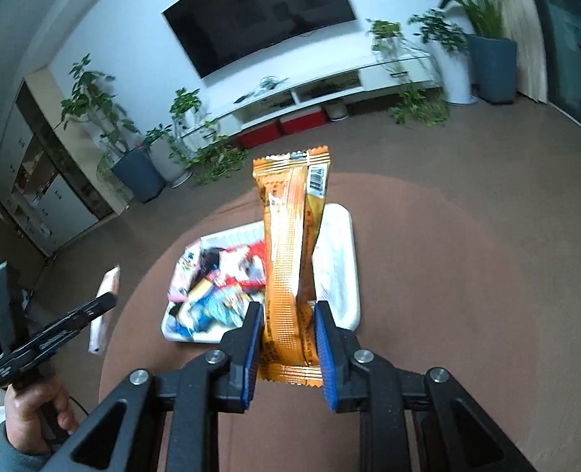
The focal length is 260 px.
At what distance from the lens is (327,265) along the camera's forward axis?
27.7 centimetres

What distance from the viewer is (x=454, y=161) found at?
1.00m

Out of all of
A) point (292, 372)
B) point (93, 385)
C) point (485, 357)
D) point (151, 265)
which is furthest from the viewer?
point (151, 265)

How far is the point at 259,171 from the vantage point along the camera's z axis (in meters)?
0.12

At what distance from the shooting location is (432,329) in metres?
0.21

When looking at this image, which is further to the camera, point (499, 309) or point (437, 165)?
point (437, 165)

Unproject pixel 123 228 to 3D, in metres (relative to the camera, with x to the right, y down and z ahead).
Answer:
(-1.572, -0.085, 2.036)

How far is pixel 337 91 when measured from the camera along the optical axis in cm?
153.4

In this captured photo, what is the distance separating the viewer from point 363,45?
139.8 centimetres

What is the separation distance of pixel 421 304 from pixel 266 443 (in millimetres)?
211

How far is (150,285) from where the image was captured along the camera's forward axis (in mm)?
449

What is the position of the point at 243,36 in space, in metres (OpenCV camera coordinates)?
(-0.333, -1.464, 1.413)

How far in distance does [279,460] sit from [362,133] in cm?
161.9

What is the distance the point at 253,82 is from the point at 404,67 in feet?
3.65

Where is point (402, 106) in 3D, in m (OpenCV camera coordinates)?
(0.758, -0.879, 1.447)

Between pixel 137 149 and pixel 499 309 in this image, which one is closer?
pixel 499 309

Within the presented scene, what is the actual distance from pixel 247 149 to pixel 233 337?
6.623 feet

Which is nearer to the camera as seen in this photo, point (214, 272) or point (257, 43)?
point (214, 272)

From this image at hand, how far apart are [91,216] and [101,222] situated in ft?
0.51

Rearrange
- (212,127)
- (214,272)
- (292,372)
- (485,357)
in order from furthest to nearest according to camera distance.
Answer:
1. (212,127)
2. (214,272)
3. (485,357)
4. (292,372)

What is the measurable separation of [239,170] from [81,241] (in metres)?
2.59

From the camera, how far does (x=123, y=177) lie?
6.234ft

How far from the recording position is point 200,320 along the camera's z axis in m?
0.28
